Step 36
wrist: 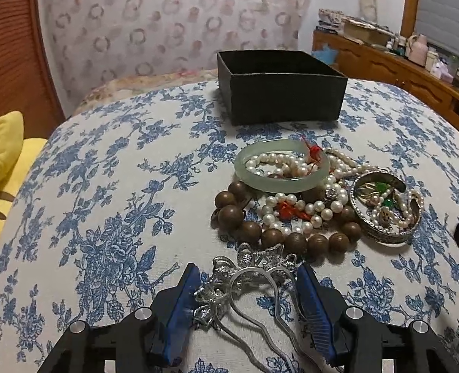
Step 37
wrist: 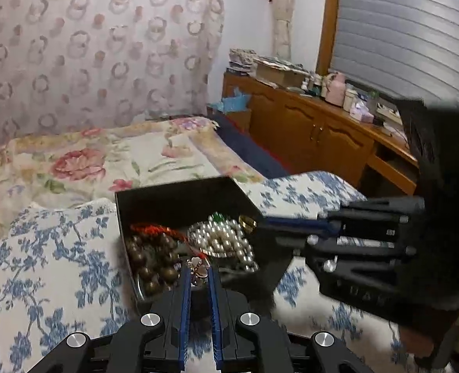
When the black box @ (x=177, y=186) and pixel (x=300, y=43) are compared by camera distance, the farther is pixel (x=300, y=43).
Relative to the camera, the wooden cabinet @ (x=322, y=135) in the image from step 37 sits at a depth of 1.444 metres.
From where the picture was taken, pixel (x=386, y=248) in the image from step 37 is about 0.110 metres away.
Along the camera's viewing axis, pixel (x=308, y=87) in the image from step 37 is 1.726 metres out.
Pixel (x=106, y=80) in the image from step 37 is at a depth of 1.608 metres.
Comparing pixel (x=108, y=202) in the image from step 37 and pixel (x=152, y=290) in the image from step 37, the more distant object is pixel (x=108, y=202) in the image from step 37.
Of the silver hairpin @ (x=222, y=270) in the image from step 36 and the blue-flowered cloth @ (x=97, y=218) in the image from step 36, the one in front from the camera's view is the silver hairpin.
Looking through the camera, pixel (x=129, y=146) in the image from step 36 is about 0.229 metres away.
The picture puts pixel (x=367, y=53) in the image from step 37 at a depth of 1.403 metres.
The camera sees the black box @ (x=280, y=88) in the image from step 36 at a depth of 0.215 metres.
